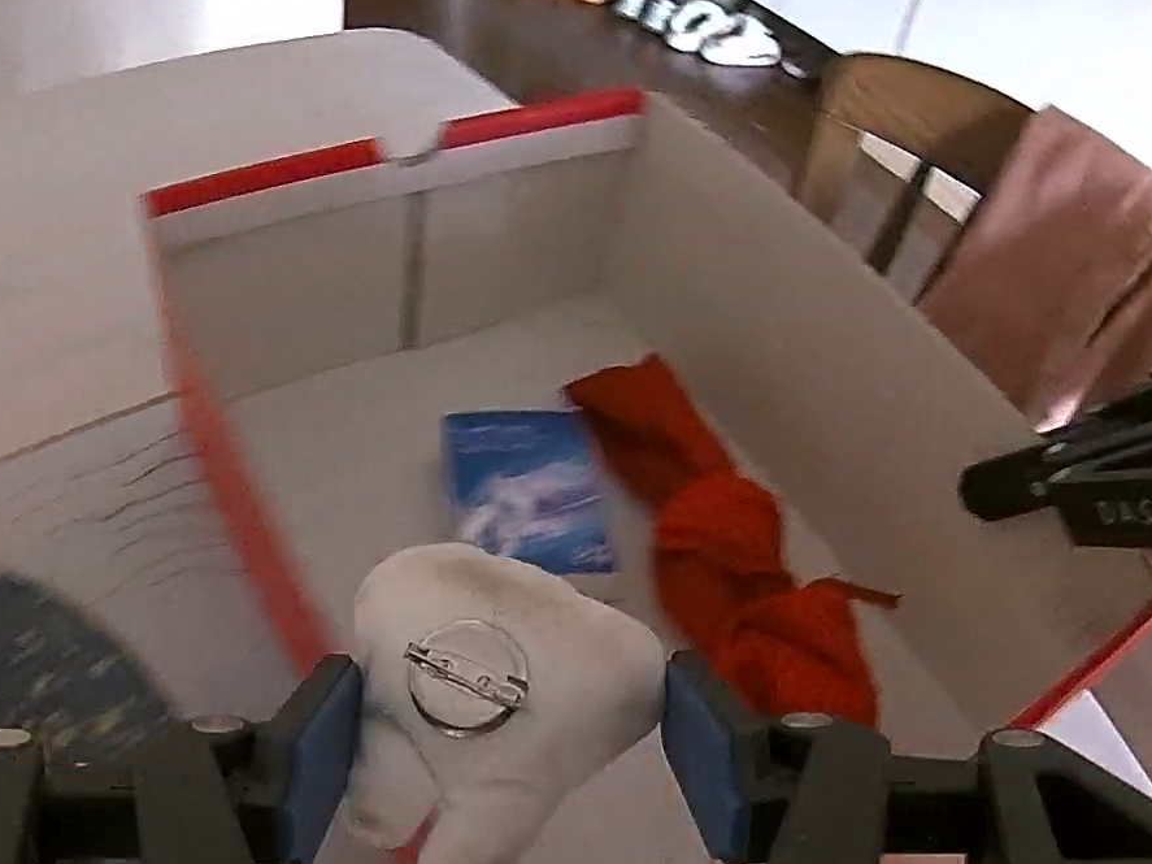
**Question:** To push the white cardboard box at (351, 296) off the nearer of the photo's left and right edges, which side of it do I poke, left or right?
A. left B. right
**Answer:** B

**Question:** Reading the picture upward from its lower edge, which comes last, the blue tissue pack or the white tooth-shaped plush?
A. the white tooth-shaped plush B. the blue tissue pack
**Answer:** B

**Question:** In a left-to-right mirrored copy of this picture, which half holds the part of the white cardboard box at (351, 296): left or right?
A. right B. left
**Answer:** A

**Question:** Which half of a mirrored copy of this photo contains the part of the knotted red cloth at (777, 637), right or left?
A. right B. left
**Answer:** B

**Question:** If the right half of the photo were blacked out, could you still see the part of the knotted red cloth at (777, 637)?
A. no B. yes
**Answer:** A

